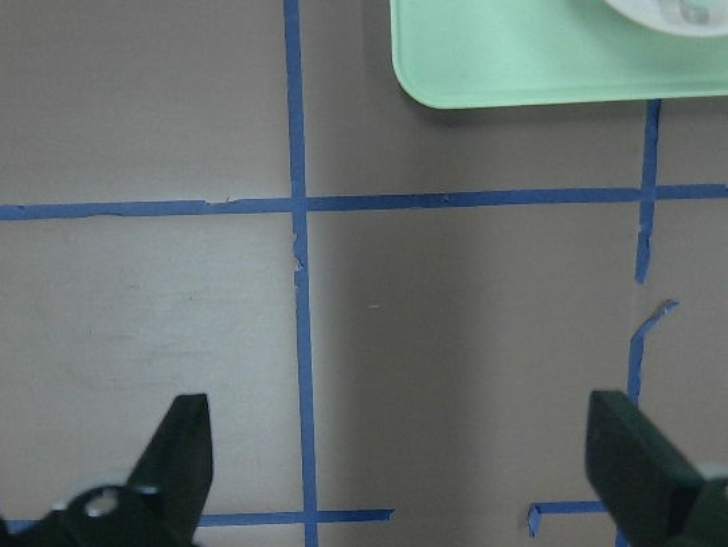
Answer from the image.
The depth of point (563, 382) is 46.2 cm.
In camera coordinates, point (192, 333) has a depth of 44.2 cm.
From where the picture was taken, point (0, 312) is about 43.3 cm away.
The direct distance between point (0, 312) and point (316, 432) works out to 23.7 cm.
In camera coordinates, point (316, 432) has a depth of 46.4 cm.
